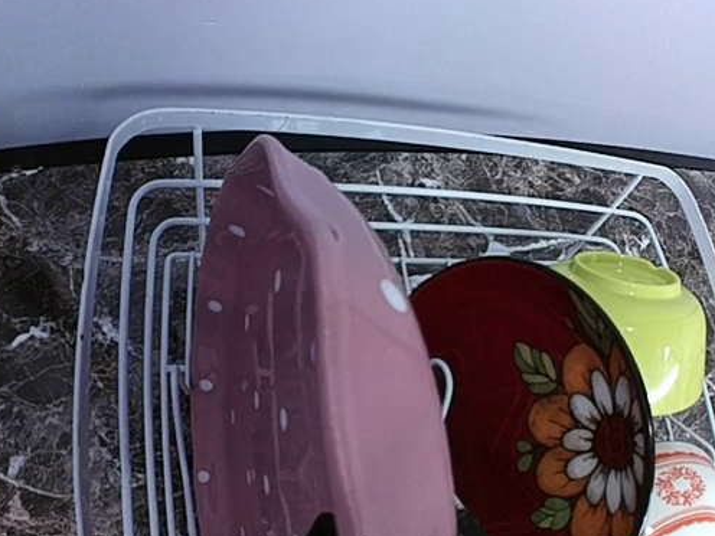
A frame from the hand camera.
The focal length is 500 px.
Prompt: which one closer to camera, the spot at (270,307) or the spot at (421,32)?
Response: The spot at (270,307).

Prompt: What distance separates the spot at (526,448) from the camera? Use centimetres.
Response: 17.3 cm.

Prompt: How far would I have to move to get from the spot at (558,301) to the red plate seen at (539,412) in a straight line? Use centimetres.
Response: 4.3 cm.

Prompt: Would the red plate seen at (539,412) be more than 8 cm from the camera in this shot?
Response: Yes.

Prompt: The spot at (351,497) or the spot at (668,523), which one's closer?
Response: The spot at (351,497).

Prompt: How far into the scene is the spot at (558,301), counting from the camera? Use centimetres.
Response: 16.4 cm.

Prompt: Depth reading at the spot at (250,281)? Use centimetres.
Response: 17.0 cm.

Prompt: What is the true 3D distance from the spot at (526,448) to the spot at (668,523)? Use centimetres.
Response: 8.0 cm.

